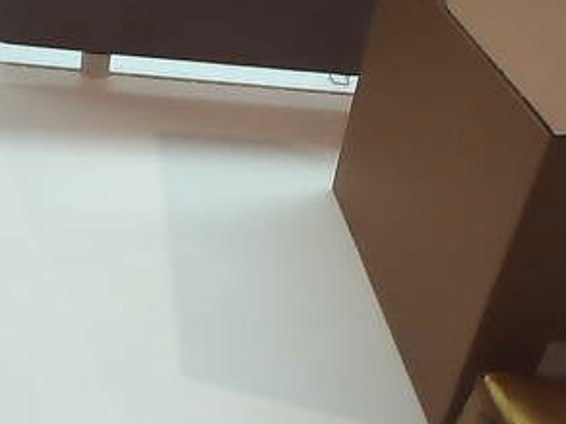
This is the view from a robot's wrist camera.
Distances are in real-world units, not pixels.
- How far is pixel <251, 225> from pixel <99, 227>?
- 0.097 m
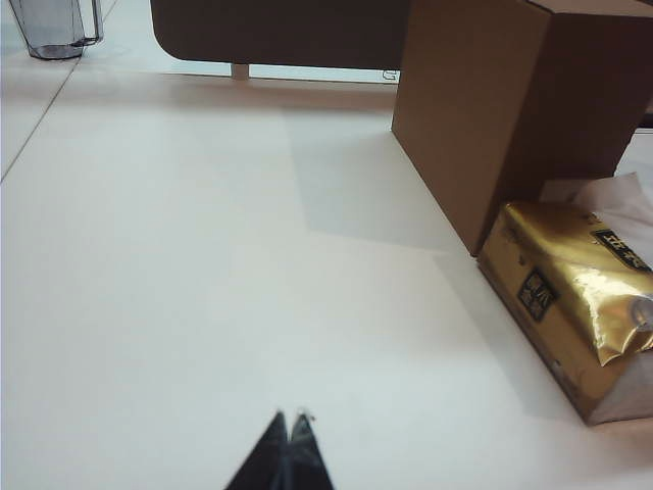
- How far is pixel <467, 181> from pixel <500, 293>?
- 0.092 m
